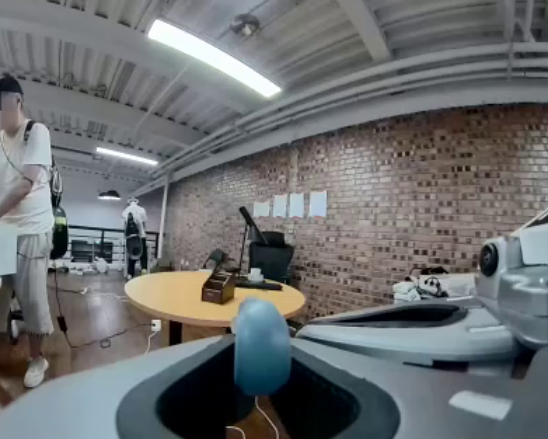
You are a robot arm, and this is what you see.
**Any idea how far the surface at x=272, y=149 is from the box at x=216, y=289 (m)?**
Around 2.56 m.

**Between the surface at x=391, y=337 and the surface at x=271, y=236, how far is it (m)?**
Around 2.28 m.

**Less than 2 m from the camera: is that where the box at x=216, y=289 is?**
Yes.

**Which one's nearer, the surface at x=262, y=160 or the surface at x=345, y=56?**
The surface at x=345, y=56.

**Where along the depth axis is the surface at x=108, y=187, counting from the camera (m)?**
Its depth is about 4.20 m.

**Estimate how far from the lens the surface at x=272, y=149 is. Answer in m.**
Looks like 3.07 m.

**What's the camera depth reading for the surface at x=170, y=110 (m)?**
The surface at x=170, y=110 sits about 3.05 m away.

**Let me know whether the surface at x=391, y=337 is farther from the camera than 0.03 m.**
Yes.

